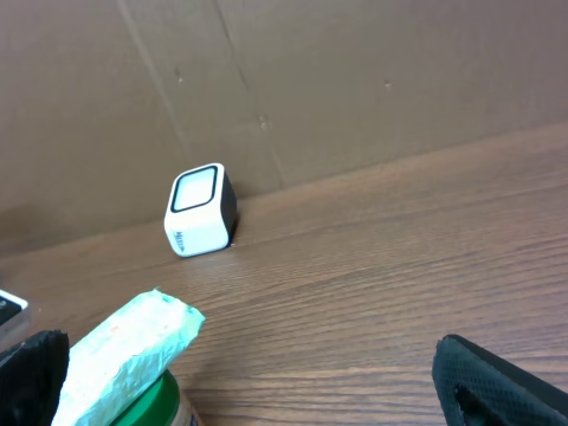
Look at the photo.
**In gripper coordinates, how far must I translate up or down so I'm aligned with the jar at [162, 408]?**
down 13.4 cm

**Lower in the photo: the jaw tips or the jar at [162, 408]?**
the jar at [162, 408]

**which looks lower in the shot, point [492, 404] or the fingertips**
point [492, 404]

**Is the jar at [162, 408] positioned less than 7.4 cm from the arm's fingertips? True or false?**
false

